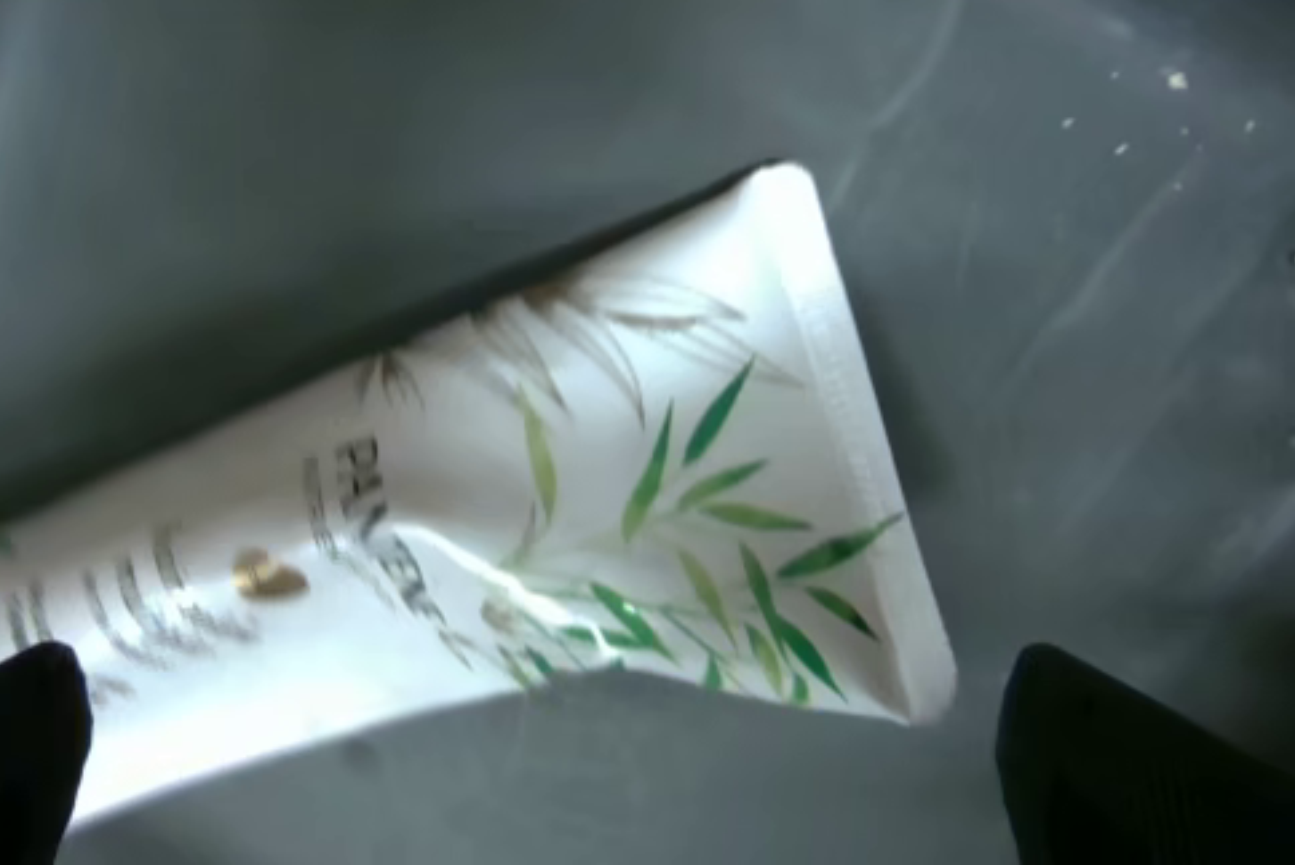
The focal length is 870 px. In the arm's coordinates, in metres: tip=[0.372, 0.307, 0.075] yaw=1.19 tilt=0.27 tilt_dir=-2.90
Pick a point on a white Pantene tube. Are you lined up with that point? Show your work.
White Pantene tube: at (573, 491)
Going straight down, the gripper lands at: (544, 606)
Gap right in the picture ~ 0.003 m
Gap up in the picture ~ 0.014 m
Picture right, in the arm's axes = (cos(yaw), sin(yaw)) = (cos(1.19), sin(1.19)) = (0.372, 0.928)
Picture up, in the arm's axes = (-sin(yaw), cos(yaw)) = (-0.928, 0.372)
Move = gap right * picture right + gap up * picture up = 0.003 * (0.372, 0.928) + 0.014 * (-0.928, 0.372) = (-0.012, 0.008) m
Goal = tip + move = (0.372, 0.307) + (-0.012, 0.008) = (0.360, 0.315) m
Distance to move = sqrt((-0.012)**2 + 0.008**2) = 0.014 m
Lined up (within 0.02 m)? 0.014 < 0.02, so yes
